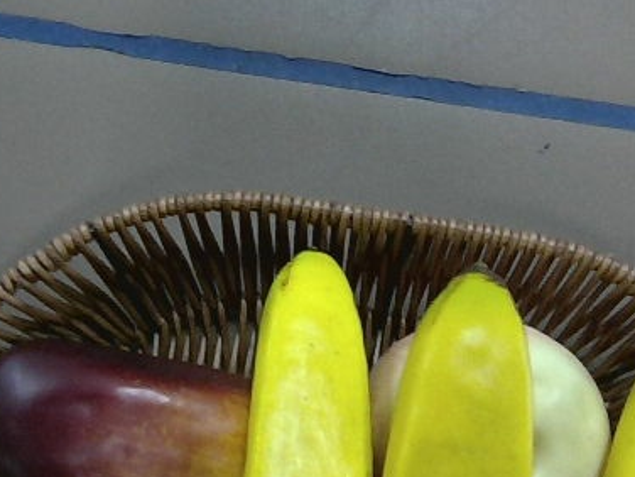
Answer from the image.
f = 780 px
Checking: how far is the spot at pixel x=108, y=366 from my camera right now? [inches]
Roughly 10.0 in from the viewpoint.
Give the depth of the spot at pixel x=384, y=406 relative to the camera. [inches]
About 9.2 in from the camera.
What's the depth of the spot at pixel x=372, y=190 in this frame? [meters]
0.314 m.
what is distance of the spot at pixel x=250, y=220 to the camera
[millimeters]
272 mm.
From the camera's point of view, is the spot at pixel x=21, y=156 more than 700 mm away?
No
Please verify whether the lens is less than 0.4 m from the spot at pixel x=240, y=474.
Yes
